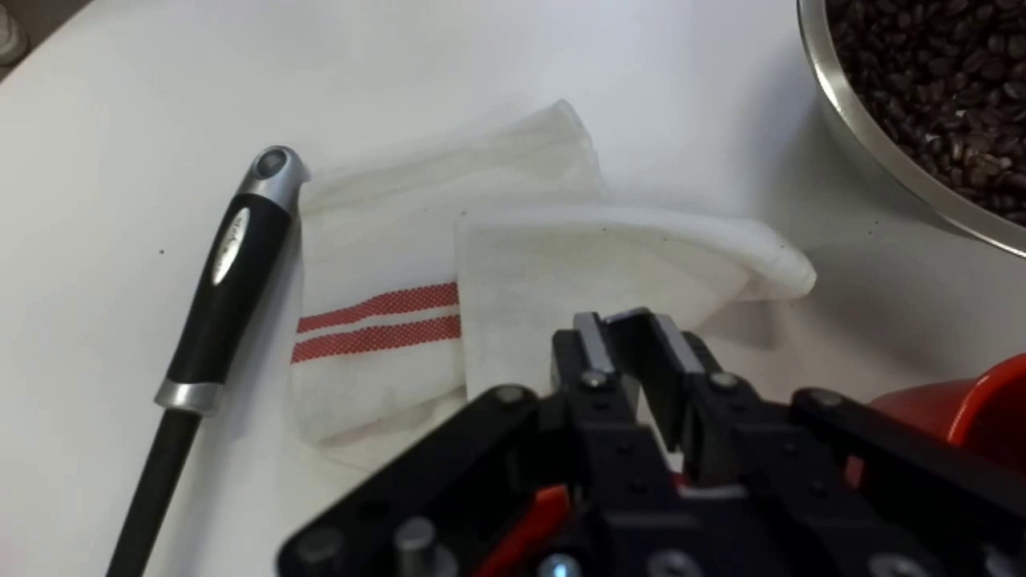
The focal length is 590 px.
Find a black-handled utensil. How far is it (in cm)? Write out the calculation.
Pixel: (261, 207)
Endpoints: (174, 352), (226, 373)
Apparent size = sqrt((226 - 174)^2 + (373 - 352)^2) = 56 px
Physical size: about 2.3 cm
Depth = focal length * physical size / apparent size = 590 * 2.3 / 56 = 24.2 cm
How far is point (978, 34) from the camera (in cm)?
27.5
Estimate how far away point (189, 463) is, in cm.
26.3
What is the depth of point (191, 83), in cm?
31.0
